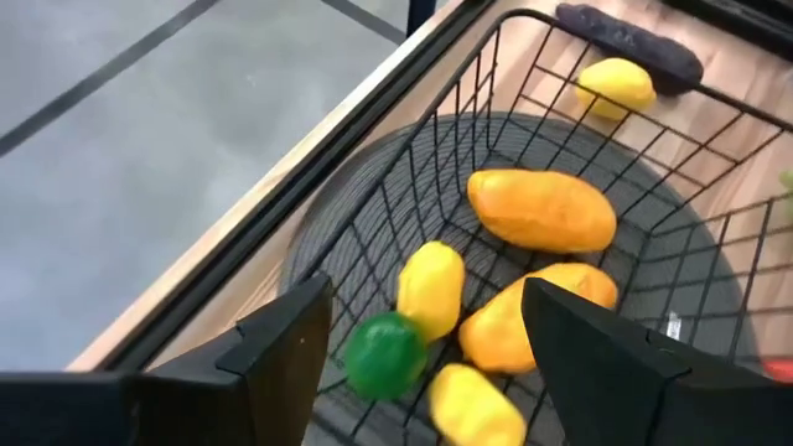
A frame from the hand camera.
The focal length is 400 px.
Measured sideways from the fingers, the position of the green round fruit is 18 mm to the left.
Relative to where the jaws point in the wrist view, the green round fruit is 97 mm down.
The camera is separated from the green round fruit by 238 mm.
